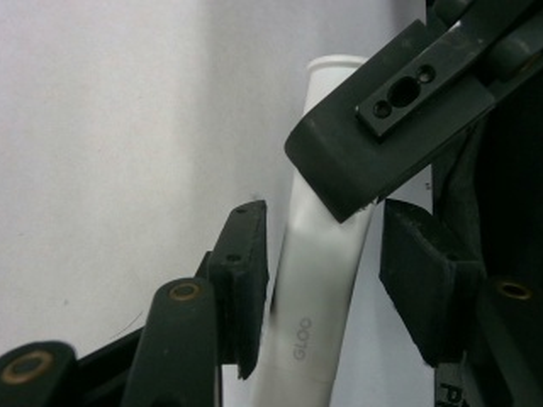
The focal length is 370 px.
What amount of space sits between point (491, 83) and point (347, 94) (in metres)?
0.03

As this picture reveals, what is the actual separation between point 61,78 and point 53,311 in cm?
8.7

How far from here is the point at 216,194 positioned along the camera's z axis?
147 mm

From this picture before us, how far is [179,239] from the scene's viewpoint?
0.14 meters

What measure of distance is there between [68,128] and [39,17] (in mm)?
46

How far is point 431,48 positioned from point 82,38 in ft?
0.45

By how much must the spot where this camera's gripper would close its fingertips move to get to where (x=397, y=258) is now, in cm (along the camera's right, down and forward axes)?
(1.5, 0.6, -2.3)

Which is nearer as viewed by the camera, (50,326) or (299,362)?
(299,362)

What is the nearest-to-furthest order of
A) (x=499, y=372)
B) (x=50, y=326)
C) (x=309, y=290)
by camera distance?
1. (x=499, y=372)
2. (x=309, y=290)
3. (x=50, y=326)

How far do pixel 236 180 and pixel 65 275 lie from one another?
0.07 m

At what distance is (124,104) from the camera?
148 millimetres

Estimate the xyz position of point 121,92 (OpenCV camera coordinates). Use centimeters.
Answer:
(-5.9, -4.4, 14.8)

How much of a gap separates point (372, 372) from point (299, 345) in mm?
76

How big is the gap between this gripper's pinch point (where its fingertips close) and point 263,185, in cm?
4.5

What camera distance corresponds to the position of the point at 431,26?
71 millimetres

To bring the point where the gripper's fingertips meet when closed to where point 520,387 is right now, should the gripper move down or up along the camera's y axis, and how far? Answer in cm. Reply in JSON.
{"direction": "down", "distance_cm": 1.8}

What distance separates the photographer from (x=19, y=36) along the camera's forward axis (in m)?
0.15

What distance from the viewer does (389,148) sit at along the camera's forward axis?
7.4 cm

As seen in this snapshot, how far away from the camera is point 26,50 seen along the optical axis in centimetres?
14.6

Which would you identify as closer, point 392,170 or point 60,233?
point 392,170

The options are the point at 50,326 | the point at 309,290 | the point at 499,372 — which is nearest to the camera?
the point at 499,372

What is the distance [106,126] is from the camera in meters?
0.15

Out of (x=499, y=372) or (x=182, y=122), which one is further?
(x=182, y=122)

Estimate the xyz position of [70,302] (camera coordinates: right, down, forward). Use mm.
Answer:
(-72, 36, 137)

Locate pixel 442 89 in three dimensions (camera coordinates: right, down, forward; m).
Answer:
(0.033, -0.022, 0.069)

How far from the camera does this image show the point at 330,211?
0.08m

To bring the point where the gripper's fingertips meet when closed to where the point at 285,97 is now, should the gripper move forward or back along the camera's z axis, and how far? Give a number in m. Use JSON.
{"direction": "forward", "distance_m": 0.043}
